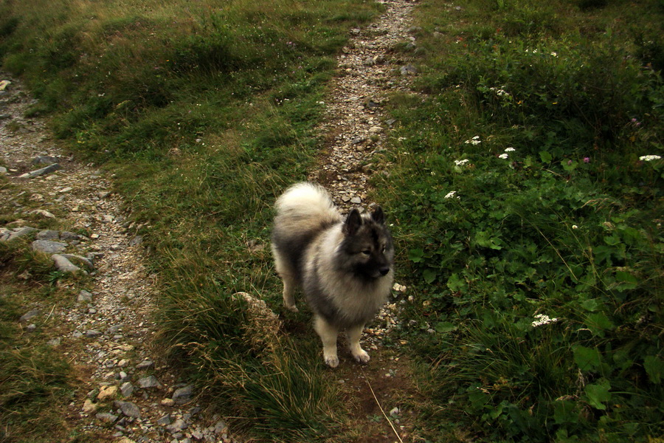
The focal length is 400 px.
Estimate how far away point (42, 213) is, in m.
6.211
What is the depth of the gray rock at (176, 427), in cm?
350.9
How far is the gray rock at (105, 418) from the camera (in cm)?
350.4
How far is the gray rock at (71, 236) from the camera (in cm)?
583.6
